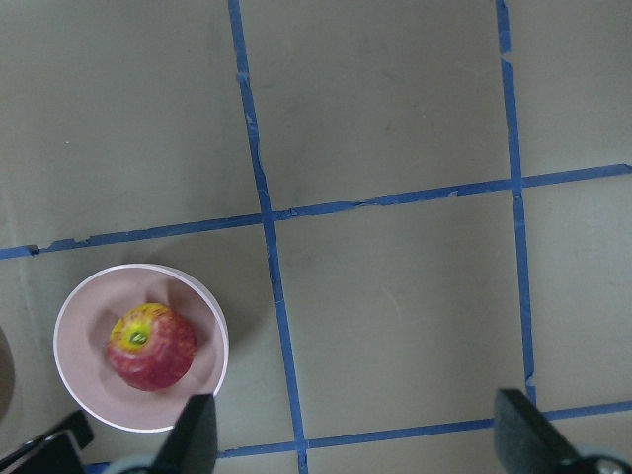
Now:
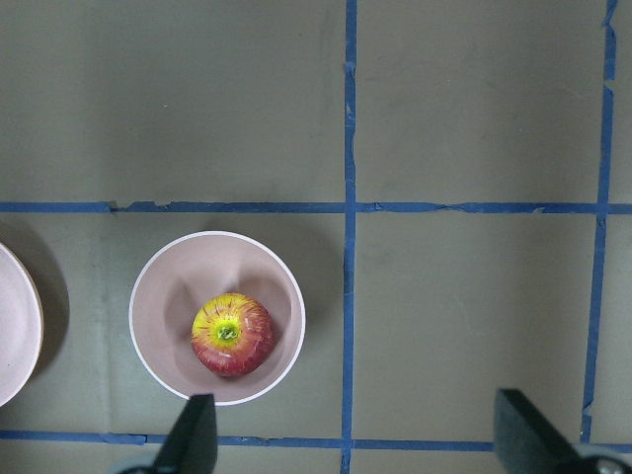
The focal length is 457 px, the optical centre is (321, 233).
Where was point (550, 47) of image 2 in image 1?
[441, 28]
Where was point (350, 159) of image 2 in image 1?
[258, 169]
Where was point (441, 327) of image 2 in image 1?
[375, 321]
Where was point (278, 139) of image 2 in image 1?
[184, 159]
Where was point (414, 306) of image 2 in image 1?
[345, 305]
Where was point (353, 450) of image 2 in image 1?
[308, 450]
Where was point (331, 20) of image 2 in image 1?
[216, 31]
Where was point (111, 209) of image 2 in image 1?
[32, 252]
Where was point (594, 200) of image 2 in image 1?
[508, 176]
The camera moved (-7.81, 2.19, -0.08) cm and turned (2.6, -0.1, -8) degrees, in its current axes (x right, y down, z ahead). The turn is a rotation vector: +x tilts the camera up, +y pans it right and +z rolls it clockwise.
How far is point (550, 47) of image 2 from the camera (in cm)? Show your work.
Same point in image 1: (441, 28)
Lens distortion: small
With the camera's turn undone = (441, 28) rotated by (-2.6, 0.1, 8) degrees = (465, 71)
Shift in x = 465 - 550 = -85 px
Pixels from centre = 465 - 321 = 144 px
Depth = (focal length * move right - pixels from centre * move ahead) / shift = (457 * (-7.81) - 144 * (-0.08)) / (-85) = (-3569.17 - (-11.52)) / (-85) = -3557.65 / (-85) = 41.9 cm
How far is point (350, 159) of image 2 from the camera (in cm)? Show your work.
Same point in image 1: (258, 169)
Lens distortion: small
With the camera's turn undone = (258, 169) rotated by (-2.6, 0.1, 8) degrees = (267, 182)
Shift in x = 267 - 350 = -83 px
Pixels from centre = 267 - 321 = -54 px
Depth = (focal length * move right - pixels from centre * move ahead) / shift = (457 * (-7.81) - (-54) * (-0.08)) / (-83) = (-3569.17 - 4.32) / (-83) = -3573.49 / (-83) = 43.1 cm
